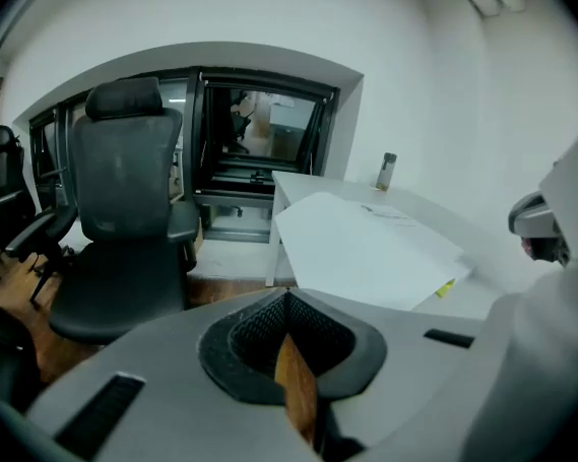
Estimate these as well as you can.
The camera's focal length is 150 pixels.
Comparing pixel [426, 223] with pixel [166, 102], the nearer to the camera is pixel [426, 223].
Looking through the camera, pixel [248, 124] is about 121.7 cm away.
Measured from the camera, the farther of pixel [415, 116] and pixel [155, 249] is pixel [415, 116].
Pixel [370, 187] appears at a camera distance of 72.5 cm.
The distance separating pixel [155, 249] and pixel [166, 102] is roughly 99.9 cm.
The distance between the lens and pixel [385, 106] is 61.9 cm.
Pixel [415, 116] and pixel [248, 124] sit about 136.9 cm from each other.
